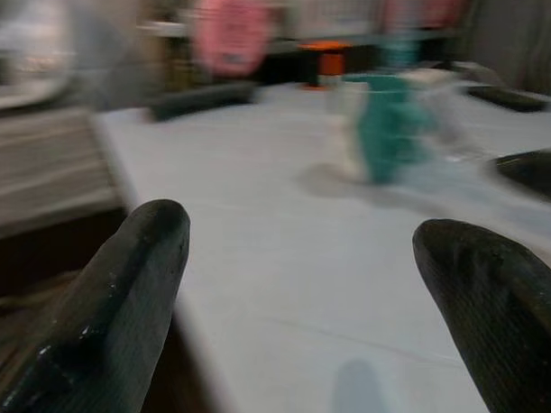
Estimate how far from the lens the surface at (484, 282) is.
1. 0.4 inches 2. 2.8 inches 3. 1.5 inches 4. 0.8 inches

2

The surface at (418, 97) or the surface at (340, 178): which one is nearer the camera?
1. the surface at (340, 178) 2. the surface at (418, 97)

2

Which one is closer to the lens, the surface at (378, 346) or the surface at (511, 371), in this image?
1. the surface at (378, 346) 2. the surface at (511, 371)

2

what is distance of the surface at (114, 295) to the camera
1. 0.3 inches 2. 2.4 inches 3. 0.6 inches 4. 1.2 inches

2

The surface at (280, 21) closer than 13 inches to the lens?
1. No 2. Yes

1

